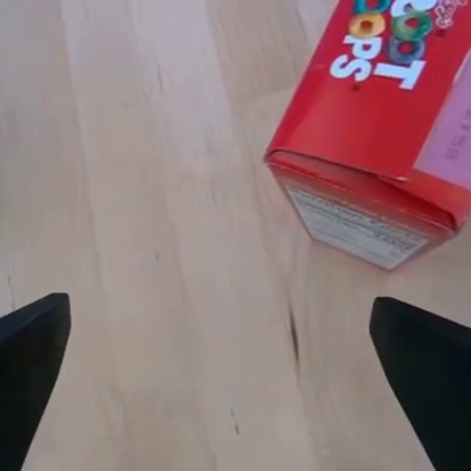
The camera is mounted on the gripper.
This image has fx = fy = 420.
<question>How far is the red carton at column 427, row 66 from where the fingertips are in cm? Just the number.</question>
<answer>7.1</answer>
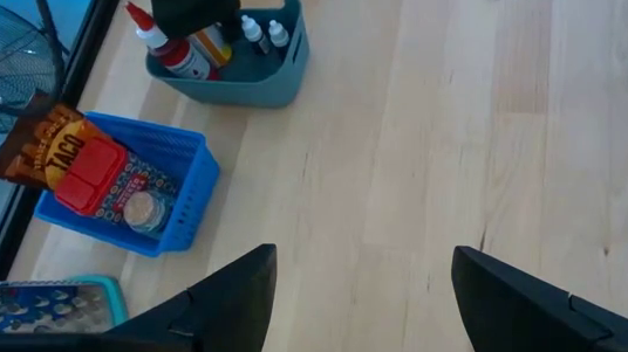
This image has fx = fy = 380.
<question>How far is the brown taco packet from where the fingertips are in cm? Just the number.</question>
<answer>33.2</answer>
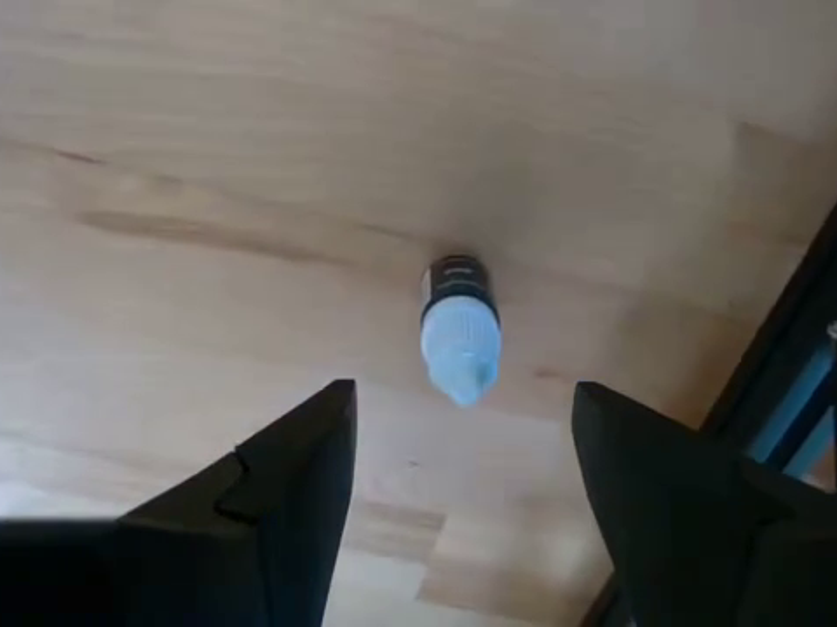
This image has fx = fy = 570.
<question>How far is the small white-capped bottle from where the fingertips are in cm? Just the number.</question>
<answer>1.9</answer>
